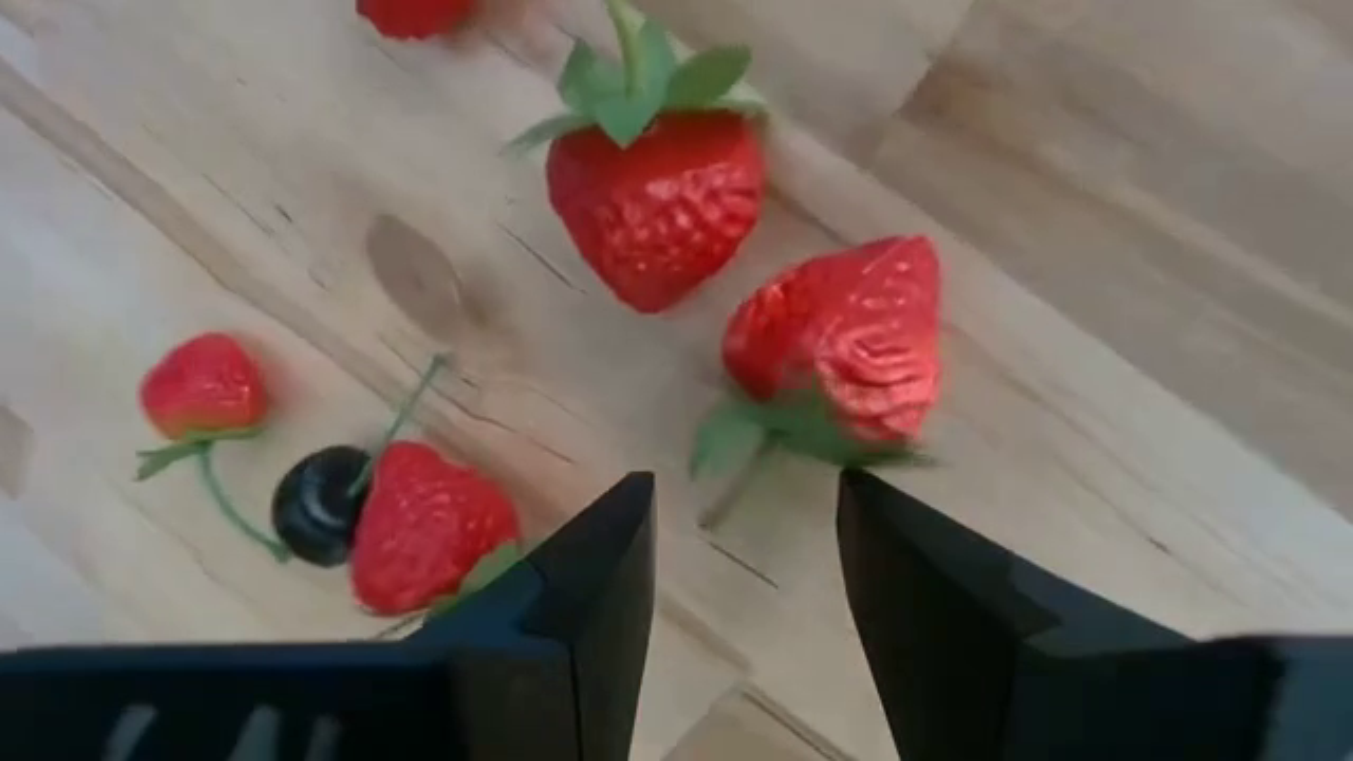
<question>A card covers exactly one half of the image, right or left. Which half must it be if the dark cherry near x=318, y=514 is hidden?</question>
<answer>left</answer>
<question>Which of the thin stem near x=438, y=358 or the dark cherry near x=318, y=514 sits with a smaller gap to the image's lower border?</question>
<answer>the dark cherry</answer>
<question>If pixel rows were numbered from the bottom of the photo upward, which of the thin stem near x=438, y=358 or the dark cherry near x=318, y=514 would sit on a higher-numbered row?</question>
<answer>the thin stem</answer>
